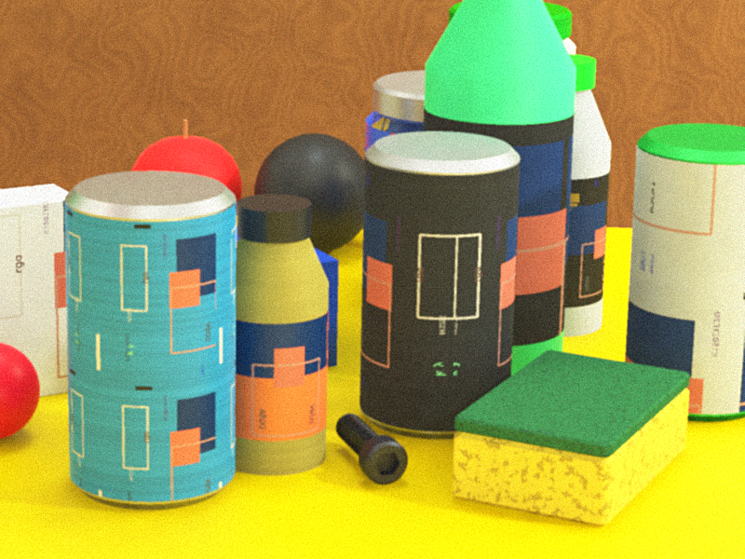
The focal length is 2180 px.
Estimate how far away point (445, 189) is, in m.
0.896
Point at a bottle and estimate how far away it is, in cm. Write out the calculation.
Position in the image: (279, 338)
Edge pixels: (281, 474), (282, 195)
Apparent size = sqrt((282 - 281)^2 + (474 - 195)^2) = 279 px
Real size: about 11.4 cm
Distance from the camera = focal length * real size / apparent size = 2180 * 11.4 / 279 = 89.1 cm
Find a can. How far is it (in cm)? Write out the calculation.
Position in the image: (151, 337)
Edge pixels: (150, 170), (150, 509)
Apparent size = 509 - 170 = 339 px
Real size: about 13.3 cm
Distance from the camera = focal length * real size / apparent size = 2180 * 13.3 / 339 = 85.5 cm
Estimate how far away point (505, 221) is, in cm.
91.4
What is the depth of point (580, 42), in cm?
151.0
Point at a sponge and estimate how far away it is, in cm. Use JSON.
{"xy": [570, 437], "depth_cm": 83.6}
